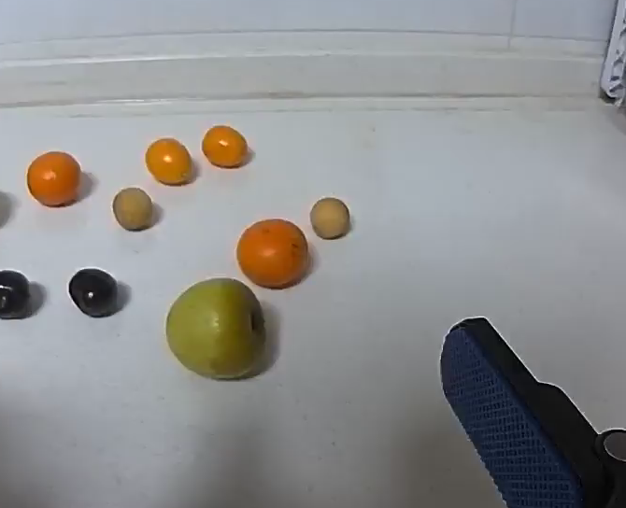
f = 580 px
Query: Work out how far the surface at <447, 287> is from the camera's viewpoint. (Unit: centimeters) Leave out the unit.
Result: 34.7
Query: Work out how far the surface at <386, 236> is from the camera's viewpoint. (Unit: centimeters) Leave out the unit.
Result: 38.2
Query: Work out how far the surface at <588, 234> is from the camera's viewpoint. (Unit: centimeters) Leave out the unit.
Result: 39.4
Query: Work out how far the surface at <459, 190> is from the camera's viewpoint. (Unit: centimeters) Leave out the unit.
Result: 42.9
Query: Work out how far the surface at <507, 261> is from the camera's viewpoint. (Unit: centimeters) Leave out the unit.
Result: 36.9
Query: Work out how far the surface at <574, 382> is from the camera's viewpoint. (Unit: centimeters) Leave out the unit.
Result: 29.2
